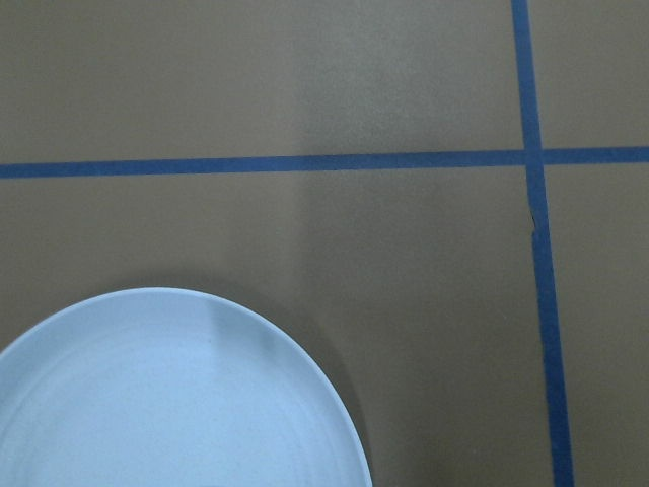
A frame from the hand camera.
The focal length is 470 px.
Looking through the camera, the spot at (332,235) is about two hundred seventy-four millimetres away.
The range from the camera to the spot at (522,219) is two hundred sixty-six millimetres.
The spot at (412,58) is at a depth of two hundred ninety-six millimetres.
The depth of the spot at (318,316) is two hundred sixty-four millimetres.
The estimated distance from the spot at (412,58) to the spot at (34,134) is two hundred fifty-one millimetres.
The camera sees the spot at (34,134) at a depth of three hundred nine millimetres.
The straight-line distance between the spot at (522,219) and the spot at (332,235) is one hundred nine millimetres.
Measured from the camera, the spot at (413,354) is two hundred fifty-four millimetres away.
